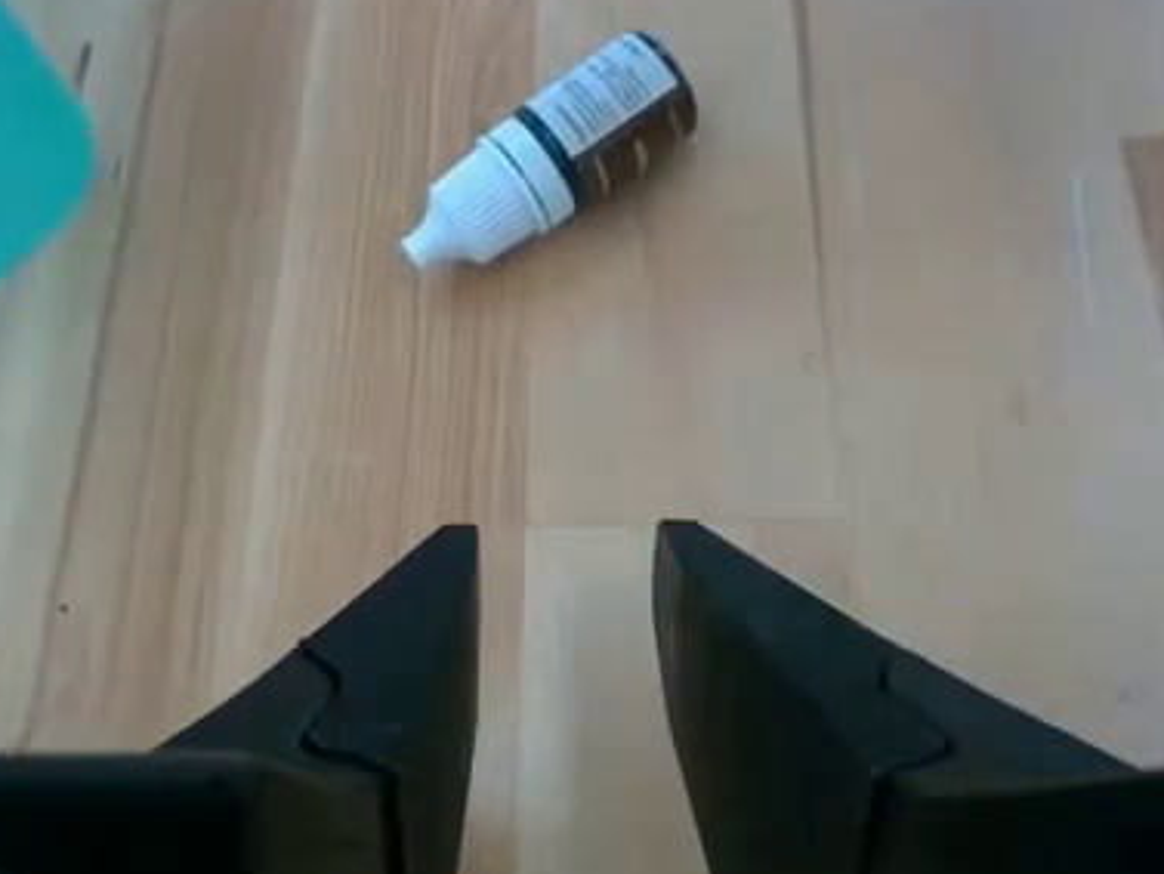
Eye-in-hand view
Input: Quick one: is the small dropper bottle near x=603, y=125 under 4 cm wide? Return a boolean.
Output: true
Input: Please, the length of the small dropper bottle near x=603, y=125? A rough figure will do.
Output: 5 cm
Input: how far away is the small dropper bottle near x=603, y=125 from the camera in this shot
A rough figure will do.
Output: 15 cm
